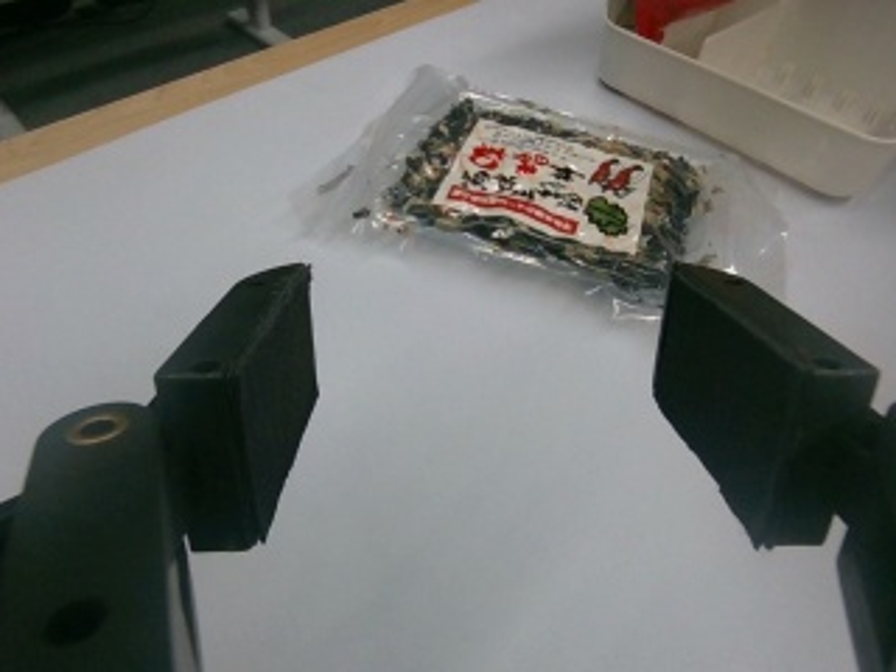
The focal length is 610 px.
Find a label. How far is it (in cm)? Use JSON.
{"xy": [527, 175], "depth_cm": 37.2}
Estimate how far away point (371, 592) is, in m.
0.226
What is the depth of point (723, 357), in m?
0.089
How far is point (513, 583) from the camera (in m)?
0.232
